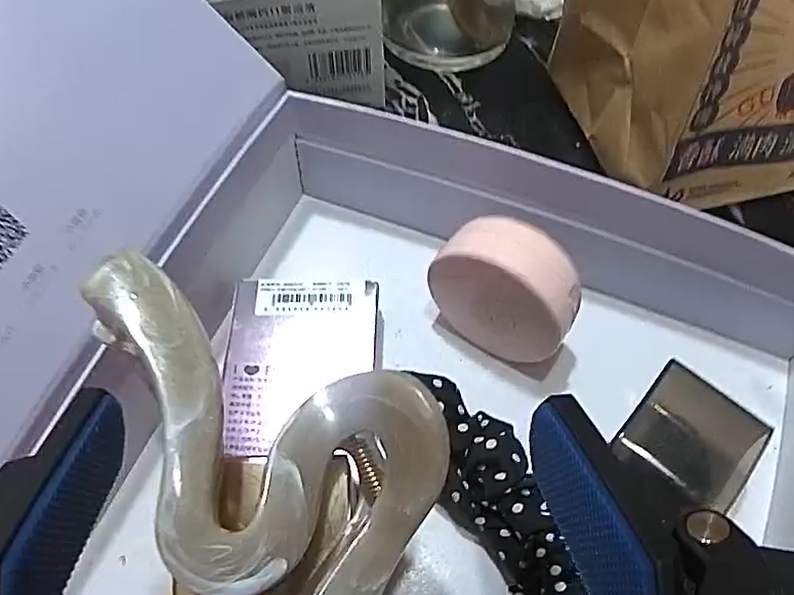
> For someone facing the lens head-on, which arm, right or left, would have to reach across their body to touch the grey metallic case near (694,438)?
right
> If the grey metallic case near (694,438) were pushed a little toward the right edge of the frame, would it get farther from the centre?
yes
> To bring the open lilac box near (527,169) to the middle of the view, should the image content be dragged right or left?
left
